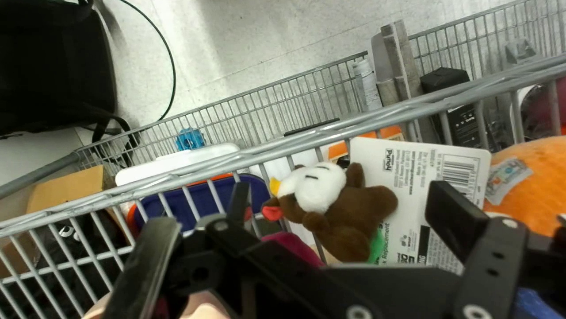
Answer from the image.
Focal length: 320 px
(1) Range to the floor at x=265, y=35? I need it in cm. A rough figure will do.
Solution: 88 centimeters
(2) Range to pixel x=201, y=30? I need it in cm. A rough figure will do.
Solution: 90 centimeters
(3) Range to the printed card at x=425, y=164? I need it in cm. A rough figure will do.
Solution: 19 centimeters
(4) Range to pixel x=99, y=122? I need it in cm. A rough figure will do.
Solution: 91 centimeters
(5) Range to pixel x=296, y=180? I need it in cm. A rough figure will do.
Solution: 21 centimeters
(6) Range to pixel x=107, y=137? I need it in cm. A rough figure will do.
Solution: 98 centimeters
